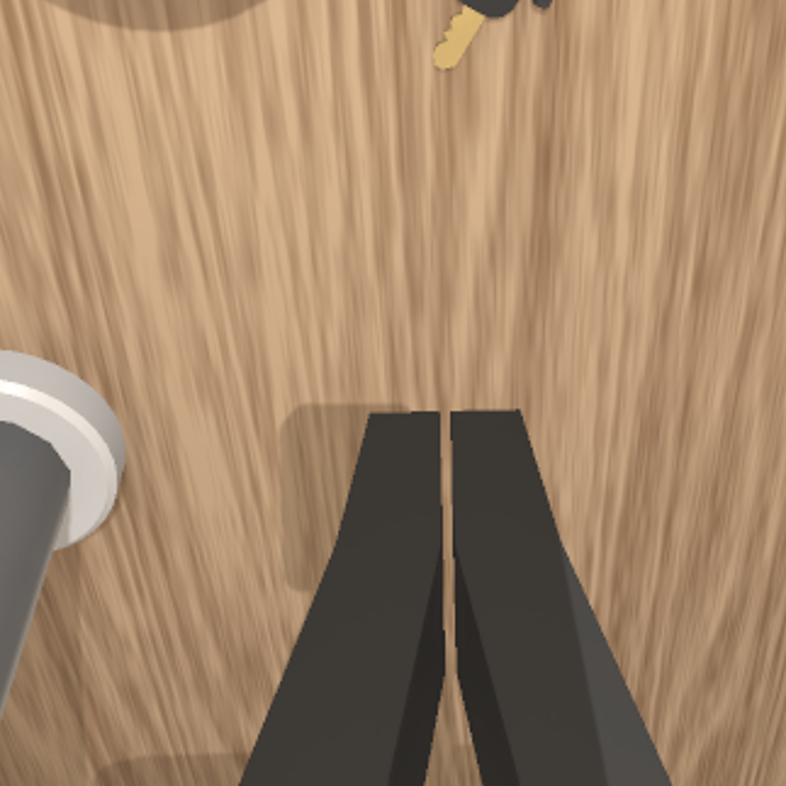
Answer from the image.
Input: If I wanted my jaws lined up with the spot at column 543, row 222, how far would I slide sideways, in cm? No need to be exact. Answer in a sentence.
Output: The left/right gap between the gripper fingers and the spot at column 543, row 222 measures 4 cm to the right.
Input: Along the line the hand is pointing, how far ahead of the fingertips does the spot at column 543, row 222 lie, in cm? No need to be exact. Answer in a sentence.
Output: The remaining forward travel before the fingers are even with the spot at column 543, row 222 is 25 cm.
